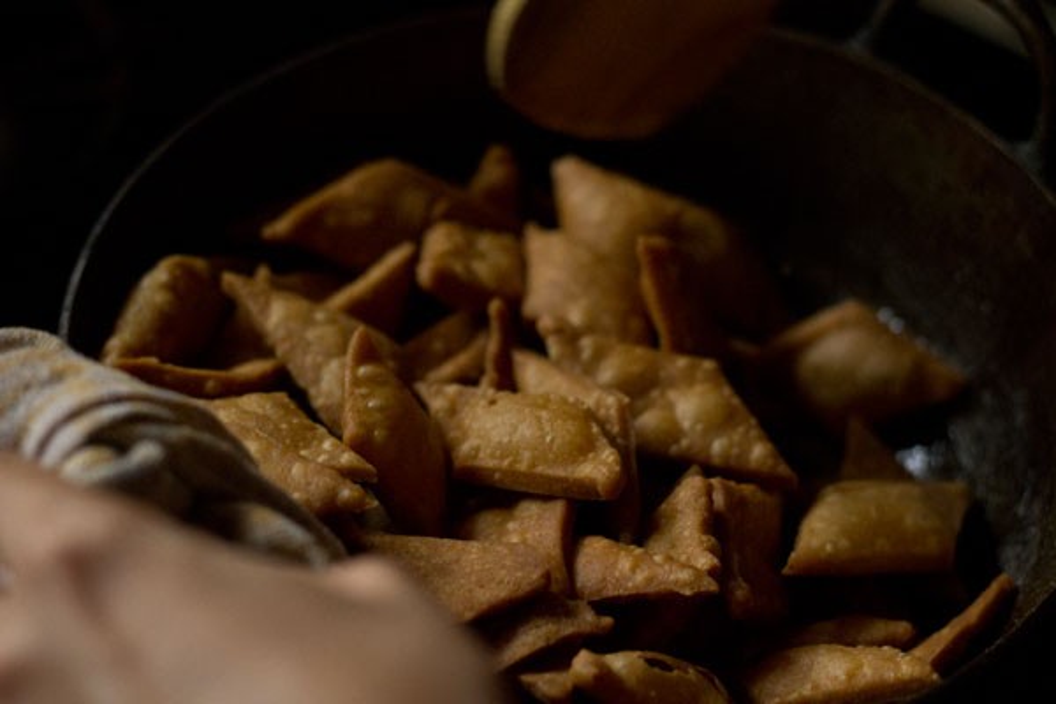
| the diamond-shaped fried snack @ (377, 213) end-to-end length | 6.0 centimetres |
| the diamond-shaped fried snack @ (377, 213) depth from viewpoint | 48.7 centimetres |
